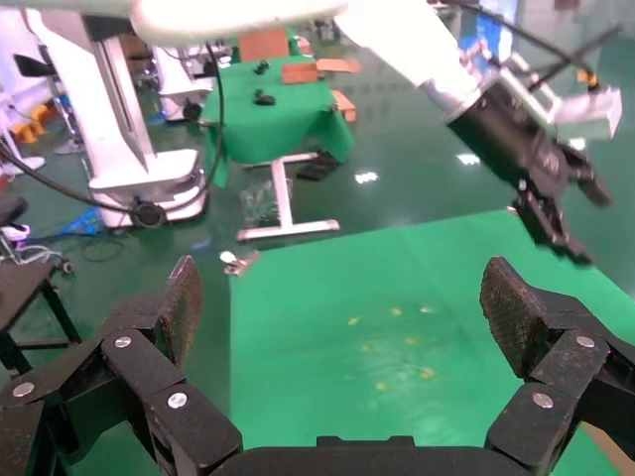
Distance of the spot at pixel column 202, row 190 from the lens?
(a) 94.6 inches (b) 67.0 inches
(a) 94.6 inches
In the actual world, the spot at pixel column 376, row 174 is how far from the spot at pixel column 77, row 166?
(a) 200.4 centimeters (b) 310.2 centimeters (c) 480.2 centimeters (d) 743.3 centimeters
(a) 200.4 centimeters
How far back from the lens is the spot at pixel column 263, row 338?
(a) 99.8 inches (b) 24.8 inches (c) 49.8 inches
(b) 24.8 inches
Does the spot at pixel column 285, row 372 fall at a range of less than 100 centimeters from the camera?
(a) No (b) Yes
(b) Yes
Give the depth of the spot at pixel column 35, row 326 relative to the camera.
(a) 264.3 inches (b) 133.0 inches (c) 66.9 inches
(c) 66.9 inches
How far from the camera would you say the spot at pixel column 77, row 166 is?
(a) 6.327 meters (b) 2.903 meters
(b) 2.903 meters
